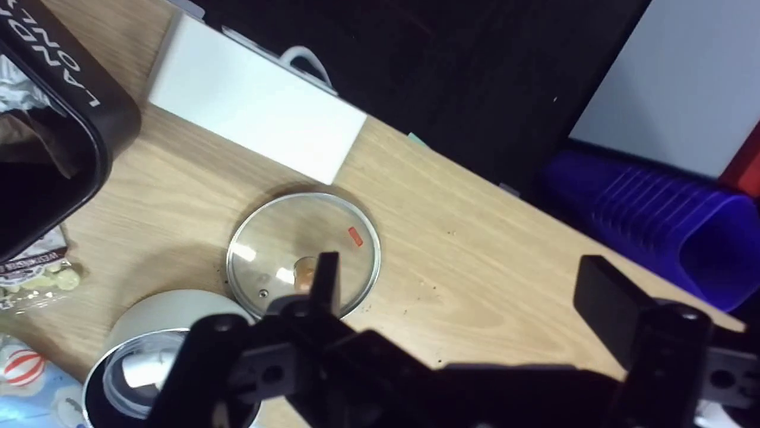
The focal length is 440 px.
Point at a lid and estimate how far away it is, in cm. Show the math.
Pixel: (307, 224)
Opposite edges: (226, 255), (380, 253)
Size in pixels = √((380 − 226)² + (255 − 253)²) = 154 px
True size ≈ 17.0 cm
Distance = focal length × true size / size in pixels = 440 × 17.0 / 154 = 48.6 cm
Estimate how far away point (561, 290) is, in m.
0.615
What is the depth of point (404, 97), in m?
1.171
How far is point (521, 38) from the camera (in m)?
1.187
